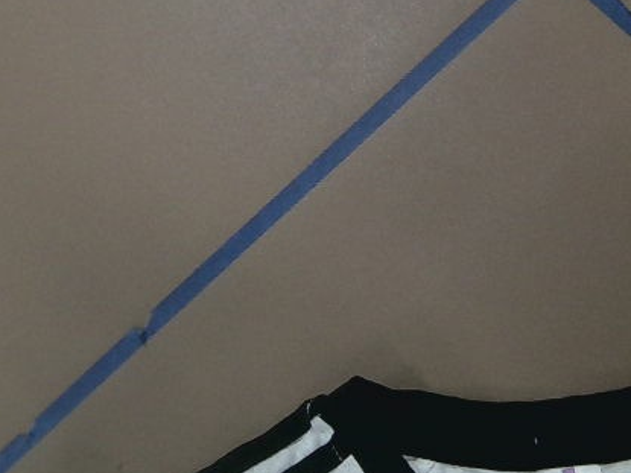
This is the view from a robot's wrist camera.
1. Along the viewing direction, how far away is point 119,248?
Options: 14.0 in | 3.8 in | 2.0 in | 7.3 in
14.0 in
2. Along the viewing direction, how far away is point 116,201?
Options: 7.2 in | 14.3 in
14.3 in
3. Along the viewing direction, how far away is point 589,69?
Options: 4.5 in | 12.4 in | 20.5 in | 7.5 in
12.4 in
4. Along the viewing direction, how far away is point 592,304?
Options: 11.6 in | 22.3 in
11.6 in
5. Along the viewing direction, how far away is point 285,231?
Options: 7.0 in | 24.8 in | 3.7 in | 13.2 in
13.2 in
